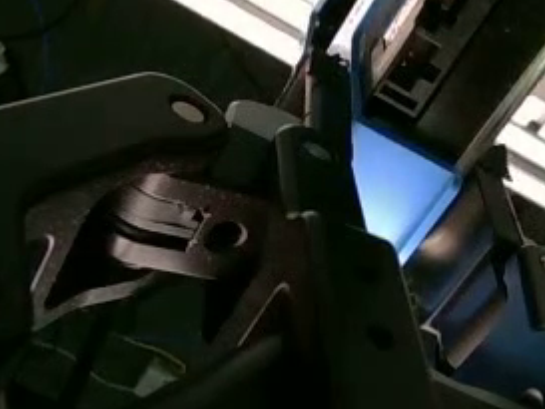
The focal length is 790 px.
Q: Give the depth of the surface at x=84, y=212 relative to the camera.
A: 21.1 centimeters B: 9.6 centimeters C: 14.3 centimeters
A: B
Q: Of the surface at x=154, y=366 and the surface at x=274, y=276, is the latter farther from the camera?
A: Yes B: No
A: B
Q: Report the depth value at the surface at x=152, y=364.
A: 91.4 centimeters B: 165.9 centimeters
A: B
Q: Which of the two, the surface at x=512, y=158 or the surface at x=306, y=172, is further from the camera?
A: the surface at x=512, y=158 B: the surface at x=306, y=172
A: A
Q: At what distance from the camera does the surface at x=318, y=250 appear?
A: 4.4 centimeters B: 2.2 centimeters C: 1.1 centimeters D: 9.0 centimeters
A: D
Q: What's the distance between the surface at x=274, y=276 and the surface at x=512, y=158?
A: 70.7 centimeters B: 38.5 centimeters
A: B
